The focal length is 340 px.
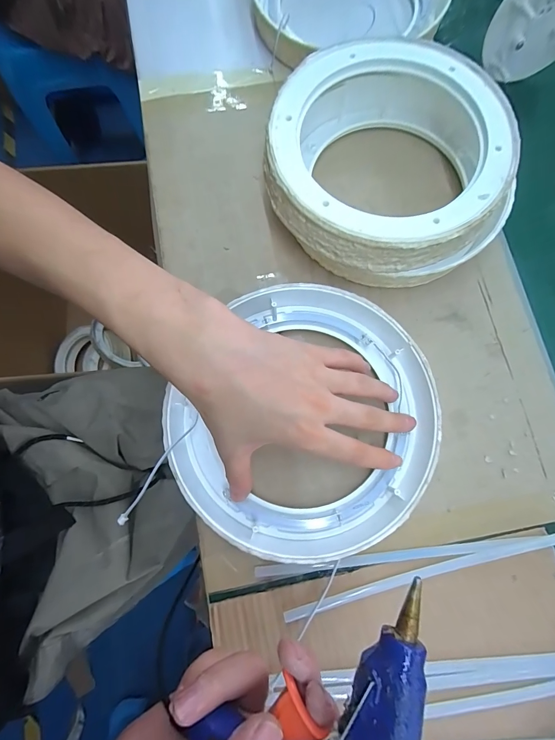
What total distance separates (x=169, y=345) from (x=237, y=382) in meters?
0.042

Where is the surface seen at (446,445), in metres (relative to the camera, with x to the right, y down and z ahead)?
(0.147, 0.066, 0.293)

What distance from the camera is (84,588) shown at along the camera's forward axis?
32.6 cm

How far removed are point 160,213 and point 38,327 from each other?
2.915ft

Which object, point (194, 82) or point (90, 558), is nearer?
point (90, 558)

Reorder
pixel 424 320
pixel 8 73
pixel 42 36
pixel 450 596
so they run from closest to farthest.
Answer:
pixel 450 596 < pixel 424 320 < pixel 42 36 < pixel 8 73

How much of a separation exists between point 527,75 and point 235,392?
0.493m

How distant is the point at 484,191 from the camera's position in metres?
0.267

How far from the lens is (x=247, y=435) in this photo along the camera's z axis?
0.218m

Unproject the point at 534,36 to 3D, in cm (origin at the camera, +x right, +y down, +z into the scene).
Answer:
(26.2, -34.0, 34.3)

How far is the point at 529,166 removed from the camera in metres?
0.406

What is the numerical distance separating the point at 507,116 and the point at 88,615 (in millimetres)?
601

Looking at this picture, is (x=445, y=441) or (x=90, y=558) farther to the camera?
(x=90, y=558)

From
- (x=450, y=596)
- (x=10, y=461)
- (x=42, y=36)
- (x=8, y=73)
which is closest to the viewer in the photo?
(x=450, y=596)

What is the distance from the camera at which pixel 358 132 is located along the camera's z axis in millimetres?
352

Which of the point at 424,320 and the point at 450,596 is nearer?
the point at 450,596

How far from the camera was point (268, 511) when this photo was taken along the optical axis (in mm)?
275

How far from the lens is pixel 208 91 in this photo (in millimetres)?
372

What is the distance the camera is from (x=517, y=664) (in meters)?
0.255

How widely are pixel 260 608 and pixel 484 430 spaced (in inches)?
9.37

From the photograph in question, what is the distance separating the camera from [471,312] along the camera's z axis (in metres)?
0.319

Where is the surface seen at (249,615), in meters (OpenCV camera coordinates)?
(-0.022, 0.191, 0.262)

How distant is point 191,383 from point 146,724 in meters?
0.203
